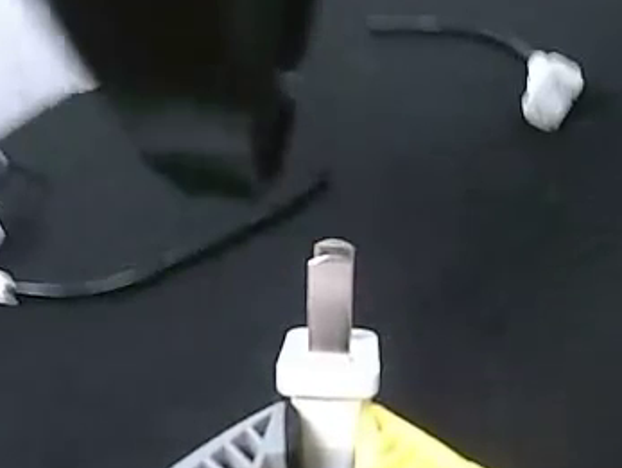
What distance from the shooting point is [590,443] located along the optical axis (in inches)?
7.88

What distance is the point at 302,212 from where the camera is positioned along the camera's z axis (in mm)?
315

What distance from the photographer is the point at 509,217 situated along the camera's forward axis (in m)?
0.283

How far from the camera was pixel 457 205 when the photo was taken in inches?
11.66

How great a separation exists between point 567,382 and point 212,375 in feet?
0.351

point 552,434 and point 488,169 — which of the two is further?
point 488,169

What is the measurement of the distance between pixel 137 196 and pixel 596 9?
0.760ft

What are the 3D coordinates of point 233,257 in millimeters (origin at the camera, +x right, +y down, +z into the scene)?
(-28, 9, 301)

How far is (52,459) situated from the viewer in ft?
0.790

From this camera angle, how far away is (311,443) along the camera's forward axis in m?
0.124

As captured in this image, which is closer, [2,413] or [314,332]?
[314,332]

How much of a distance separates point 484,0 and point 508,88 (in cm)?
9.0

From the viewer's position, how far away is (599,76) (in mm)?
344

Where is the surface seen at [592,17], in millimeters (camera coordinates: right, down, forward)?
(132, -102, 385)

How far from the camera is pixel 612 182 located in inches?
11.24

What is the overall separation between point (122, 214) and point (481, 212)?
0.147m

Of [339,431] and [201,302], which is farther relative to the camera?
[201,302]
